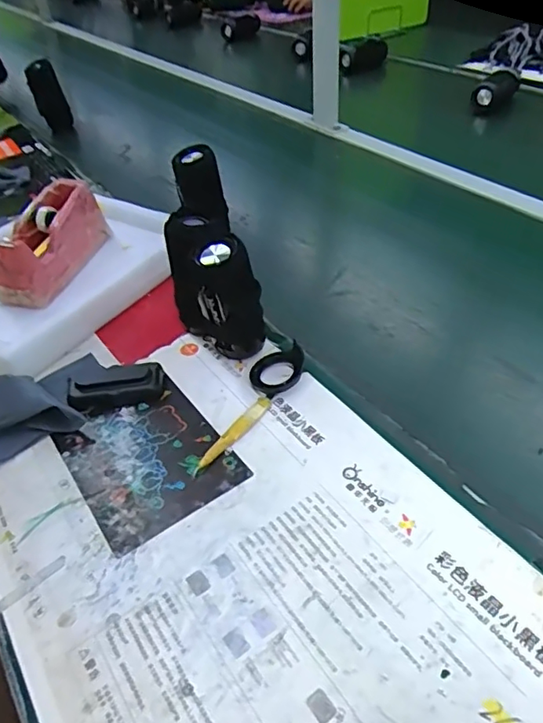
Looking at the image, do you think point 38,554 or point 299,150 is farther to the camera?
point 299,150

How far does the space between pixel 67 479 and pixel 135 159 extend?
0.89 m

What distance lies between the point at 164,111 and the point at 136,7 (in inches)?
55.69

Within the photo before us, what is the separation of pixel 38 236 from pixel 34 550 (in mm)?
464

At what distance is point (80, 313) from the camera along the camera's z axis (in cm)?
69.9

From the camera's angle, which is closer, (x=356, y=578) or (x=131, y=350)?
(x=356, y=578)

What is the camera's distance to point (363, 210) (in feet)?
4.25

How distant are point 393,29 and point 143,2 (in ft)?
3.82

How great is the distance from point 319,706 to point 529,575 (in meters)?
0.20

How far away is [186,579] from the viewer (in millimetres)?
465

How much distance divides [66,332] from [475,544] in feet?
1.72

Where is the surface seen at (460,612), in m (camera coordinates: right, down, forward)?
(0.147, 0.195, 0.427)

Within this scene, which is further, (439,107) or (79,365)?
(439,107)

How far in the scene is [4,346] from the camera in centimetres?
66.8

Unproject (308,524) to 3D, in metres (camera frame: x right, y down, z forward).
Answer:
(0.033, 0.147, 0.492)

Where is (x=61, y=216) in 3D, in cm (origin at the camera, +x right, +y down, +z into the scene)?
(-29.6, -20.4, 77.3)

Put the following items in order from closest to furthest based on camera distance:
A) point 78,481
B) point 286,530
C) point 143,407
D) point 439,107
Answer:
point 286,530 < point 78,481 < point 143,407 < point 439,107

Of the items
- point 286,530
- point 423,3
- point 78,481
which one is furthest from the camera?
point 423,3

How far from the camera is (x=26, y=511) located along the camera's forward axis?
1.727ft

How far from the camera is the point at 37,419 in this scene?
1.938 feet

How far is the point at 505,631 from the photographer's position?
1.360 feet

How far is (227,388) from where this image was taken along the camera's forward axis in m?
0.63

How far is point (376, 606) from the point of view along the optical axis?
43.6 centimetres
